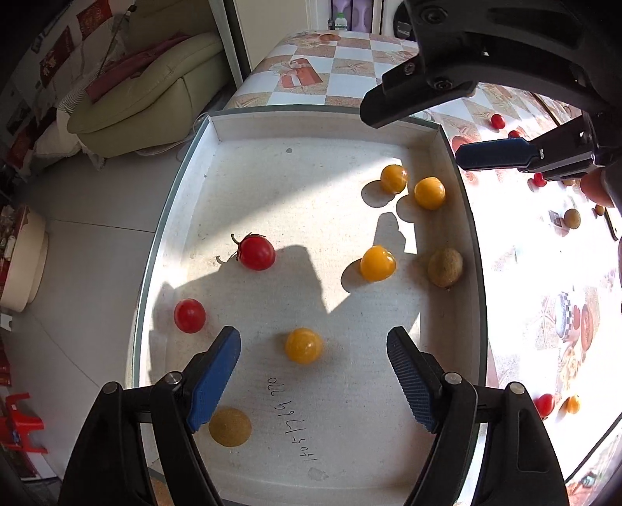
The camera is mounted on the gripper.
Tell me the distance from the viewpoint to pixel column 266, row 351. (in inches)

Somewhere near 5.4 inches.

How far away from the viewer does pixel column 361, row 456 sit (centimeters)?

I'd estimate 11.5 centimeters.

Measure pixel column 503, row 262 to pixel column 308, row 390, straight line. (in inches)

Roughly 7.1 inches in a straight line.

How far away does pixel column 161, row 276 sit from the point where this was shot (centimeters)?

13.9 centimeters.

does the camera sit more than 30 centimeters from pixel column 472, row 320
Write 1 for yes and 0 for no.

0

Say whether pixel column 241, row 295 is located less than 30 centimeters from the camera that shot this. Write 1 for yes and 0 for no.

1

